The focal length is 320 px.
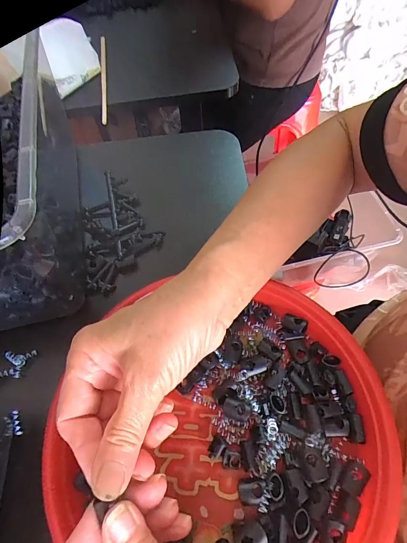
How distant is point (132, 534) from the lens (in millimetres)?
149

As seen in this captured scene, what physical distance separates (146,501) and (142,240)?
0.770 ft

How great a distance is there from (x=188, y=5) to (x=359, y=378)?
78.9cm

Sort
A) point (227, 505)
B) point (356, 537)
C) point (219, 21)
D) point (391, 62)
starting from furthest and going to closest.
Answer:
1. point (391, 62)
2. point (219, 21)
3. point (227, 505)
4. point (356, 537)

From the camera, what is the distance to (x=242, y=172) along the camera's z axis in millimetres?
396

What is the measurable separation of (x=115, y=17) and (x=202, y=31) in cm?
19.9

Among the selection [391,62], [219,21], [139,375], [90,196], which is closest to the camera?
[139,375]

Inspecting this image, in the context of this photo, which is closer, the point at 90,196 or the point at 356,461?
the point at 356,461

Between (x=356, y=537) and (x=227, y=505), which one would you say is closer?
(x=356, y=537)

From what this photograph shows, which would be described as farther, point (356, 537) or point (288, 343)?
point (288, 343)

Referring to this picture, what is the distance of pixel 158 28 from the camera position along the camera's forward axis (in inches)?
25.33

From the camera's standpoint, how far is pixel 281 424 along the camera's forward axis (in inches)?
9.30

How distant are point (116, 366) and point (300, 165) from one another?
22.0 cm

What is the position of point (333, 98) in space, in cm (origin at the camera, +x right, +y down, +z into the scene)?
(64.4, -85.8, 159.1)

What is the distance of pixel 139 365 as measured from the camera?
16.5 cm

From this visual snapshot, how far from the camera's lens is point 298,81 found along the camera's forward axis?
0.758 metres

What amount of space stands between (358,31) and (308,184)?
160.7 cm

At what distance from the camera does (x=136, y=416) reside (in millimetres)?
164

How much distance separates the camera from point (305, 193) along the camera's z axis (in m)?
0.265

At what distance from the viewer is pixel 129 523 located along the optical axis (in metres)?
0.150

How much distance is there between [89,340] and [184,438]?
11.9 centimetres

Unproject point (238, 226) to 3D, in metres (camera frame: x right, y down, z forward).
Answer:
(0.024, -0.031, 0.218)

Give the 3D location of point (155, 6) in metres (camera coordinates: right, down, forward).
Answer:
(-0.091, -0.498, 0.602)
